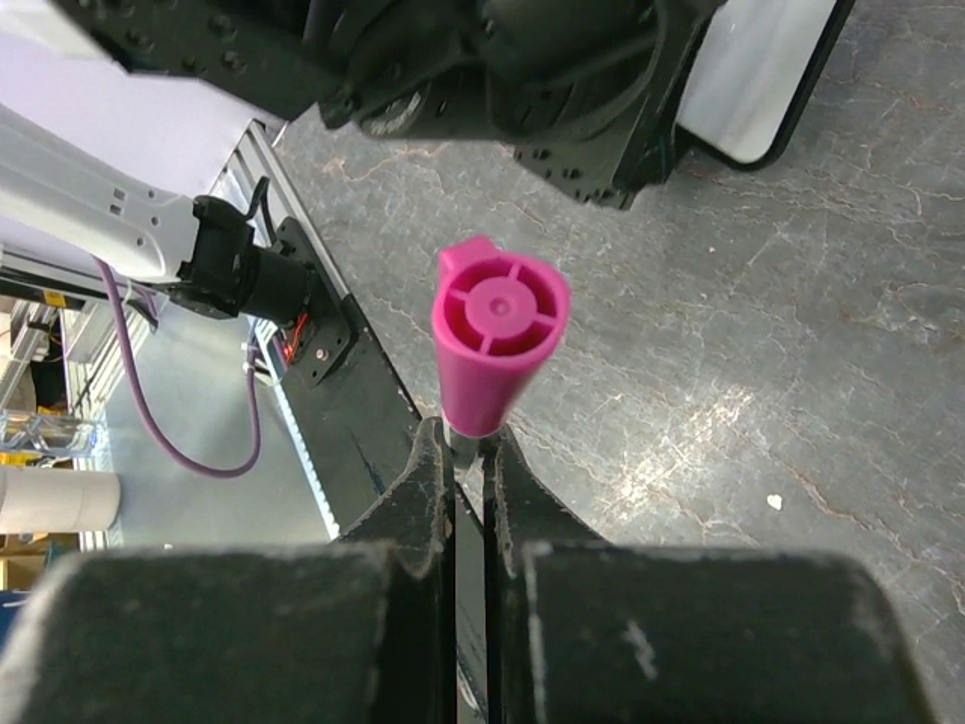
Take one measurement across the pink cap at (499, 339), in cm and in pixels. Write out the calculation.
Actual span ≈ 1.5 cm
Edges: (433, 331), (556, 347)
Span in the image = √((556 - 433)² + (347 - 331)²) = 124 px
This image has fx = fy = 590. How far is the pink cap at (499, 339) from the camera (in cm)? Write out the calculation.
Depth = focal length × actual span / span in the image = 590 × 1.5 / 124 = 7.1 cm
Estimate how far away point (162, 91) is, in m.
0.673
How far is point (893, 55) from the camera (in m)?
0.284
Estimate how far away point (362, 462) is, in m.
0.468
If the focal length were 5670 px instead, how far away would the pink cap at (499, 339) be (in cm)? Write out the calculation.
Depth = focal length × actual span / span in the image = 5670 × 1.5 / 124 = 68.6 cm
